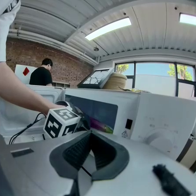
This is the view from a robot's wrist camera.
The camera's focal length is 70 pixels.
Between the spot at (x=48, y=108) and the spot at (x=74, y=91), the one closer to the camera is the spot at (x=48, y=108).
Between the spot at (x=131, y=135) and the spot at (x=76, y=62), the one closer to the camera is the spot at (x=131, y=135).
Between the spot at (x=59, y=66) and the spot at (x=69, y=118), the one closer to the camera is the spot at (x=69, y=118).
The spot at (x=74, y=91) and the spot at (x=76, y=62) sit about 107.8 inches from each other.
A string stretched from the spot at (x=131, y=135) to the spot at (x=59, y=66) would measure 102.8 inches.
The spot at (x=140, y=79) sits 89.1 inches from the camera.
